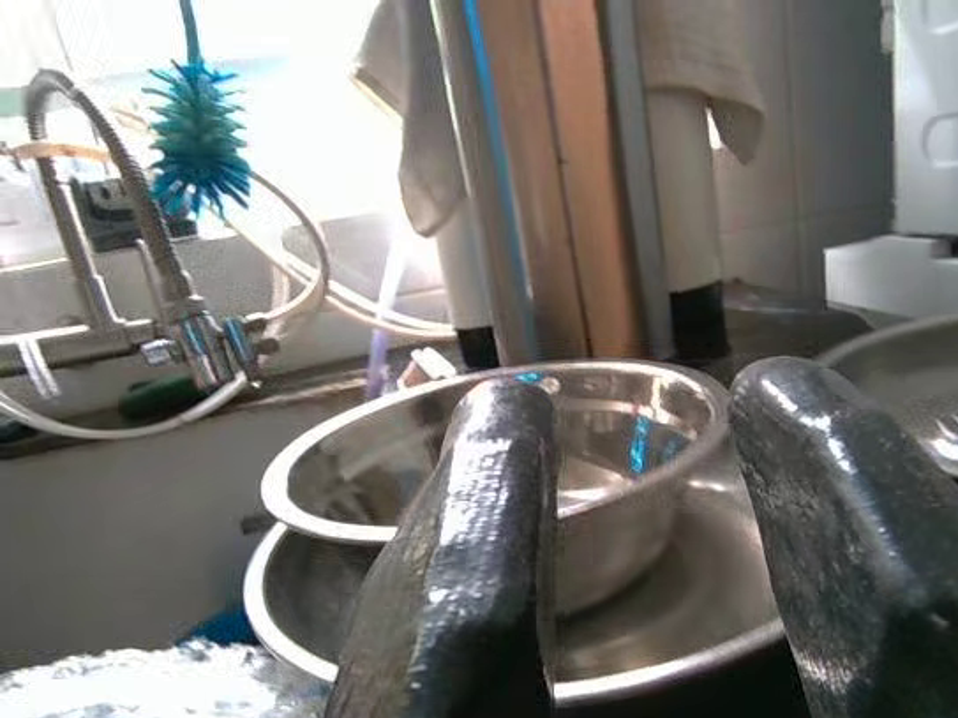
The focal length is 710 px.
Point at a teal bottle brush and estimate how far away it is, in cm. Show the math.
Position in the image: (202, 168)
Opposite edges: (153, 110), (234, 104)
Span in pixels = √((234 - 153)² + (110 - 104)²) = 81 px
Real span ≈ 4.5 cm
Depth = focal length · real span / span in pixels = 710 · 4.5 / 81 = 39.4 cm
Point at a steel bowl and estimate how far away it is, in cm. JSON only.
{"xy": [641, 424], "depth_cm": 23.0}
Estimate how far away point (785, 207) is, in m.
0.629
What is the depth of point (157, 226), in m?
0.400
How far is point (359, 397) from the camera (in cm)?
55.2
